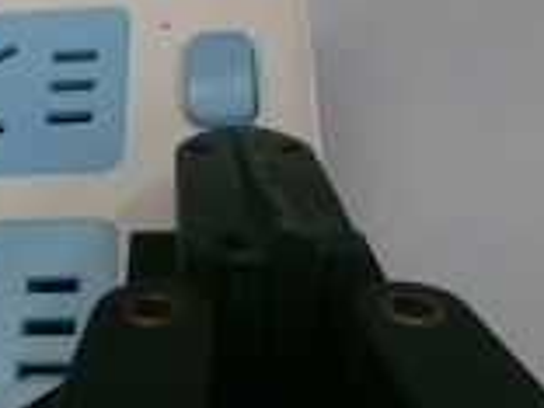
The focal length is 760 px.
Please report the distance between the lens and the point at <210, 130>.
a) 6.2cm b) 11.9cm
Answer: b
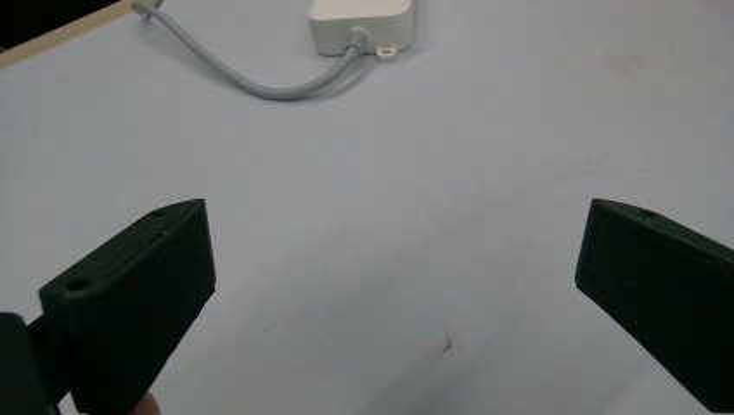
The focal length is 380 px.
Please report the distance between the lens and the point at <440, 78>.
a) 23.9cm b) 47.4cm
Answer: a
